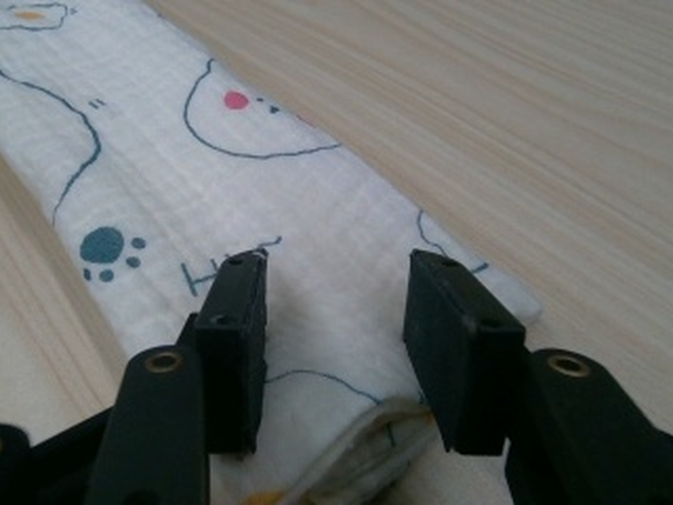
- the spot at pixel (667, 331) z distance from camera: 12.7 centimetres
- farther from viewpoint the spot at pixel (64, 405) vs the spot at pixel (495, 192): The spot at pixel (495, 192)
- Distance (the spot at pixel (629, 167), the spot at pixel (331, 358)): 12.9 centimetres
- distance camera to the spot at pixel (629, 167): 16.0 centimetres
